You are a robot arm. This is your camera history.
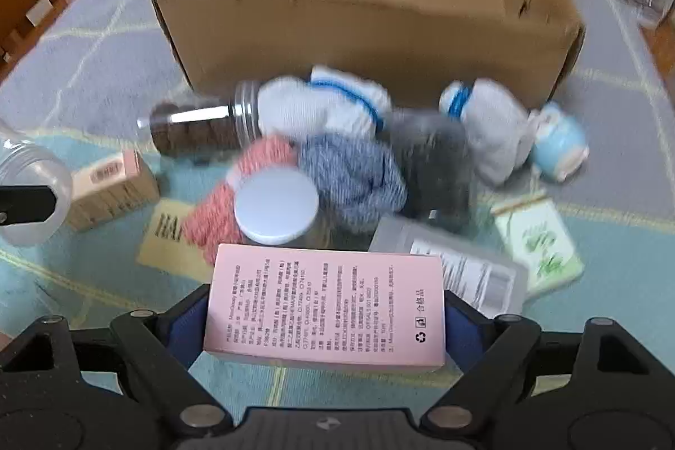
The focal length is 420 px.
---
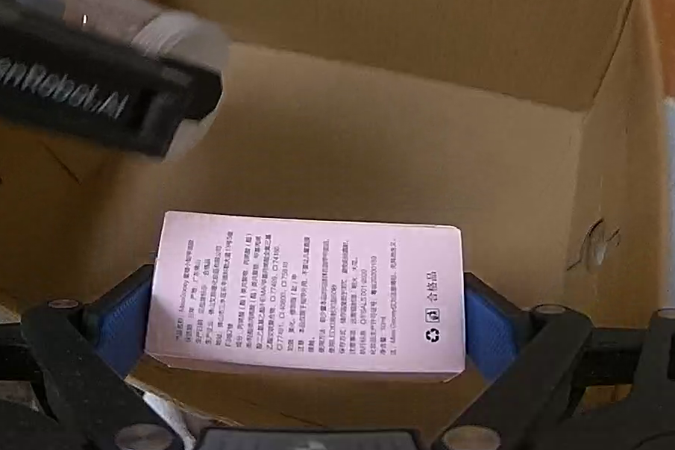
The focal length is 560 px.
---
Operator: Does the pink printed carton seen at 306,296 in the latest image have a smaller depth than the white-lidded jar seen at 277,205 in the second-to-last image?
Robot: Yes
